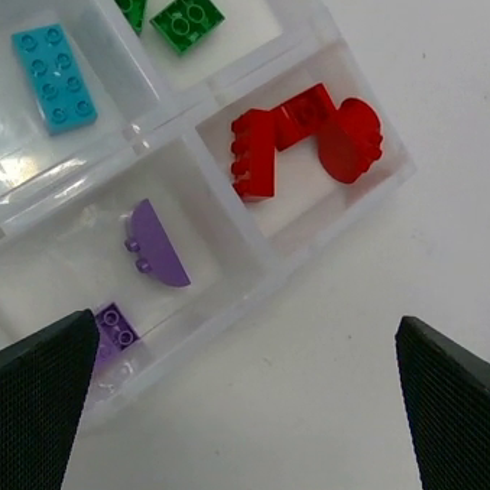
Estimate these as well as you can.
The red lego at (x=350, y=139) appears at a camera distance of 42.1 cm.
The along-axis distance from the fingertips to the green brick at (x=184, y=23) works out to 30.1 cm.
The side of the gripper that the red lego at (x=350, y=139) is on is the right.
To bring the tool in line with the green brick at (x=184, y=23), nudge it left.
